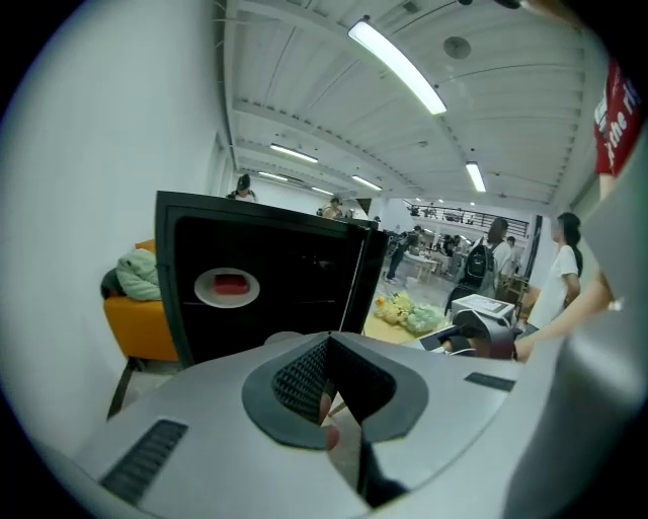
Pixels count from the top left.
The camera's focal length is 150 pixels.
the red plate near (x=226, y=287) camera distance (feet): 0.8
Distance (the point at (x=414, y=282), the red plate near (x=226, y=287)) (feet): 12.7
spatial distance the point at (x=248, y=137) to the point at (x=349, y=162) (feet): 9.0
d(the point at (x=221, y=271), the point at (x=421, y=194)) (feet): 18.0
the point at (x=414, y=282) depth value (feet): 11.0
